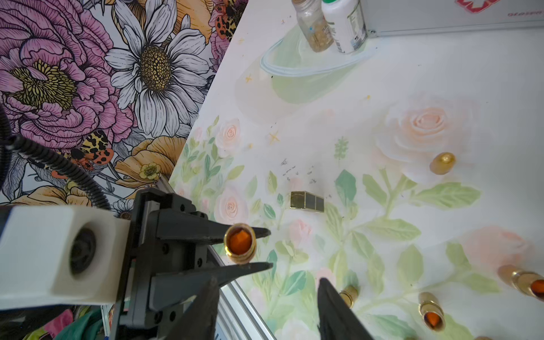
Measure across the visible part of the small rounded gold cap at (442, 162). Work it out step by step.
Actual size ≈ 3.2 cm
Edges: (433, 172), (452, 153)
Apparent size = √((452 − 433)² + (172 − 153)²) = 27 px
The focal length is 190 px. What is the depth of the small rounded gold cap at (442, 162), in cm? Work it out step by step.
Distance from the camera = focal length × actual size ÷ apparent size = 190 × 3.2 ÷ 27 = 22.5 cm
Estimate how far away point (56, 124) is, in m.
0.441
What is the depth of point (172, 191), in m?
0.591
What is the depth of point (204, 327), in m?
0.072
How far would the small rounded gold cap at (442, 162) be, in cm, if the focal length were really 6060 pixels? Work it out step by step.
Distance from the camera = focal length × actual size ÷ apparent size = 6060 × 3.2 ÷ 27 = 718.2 cm
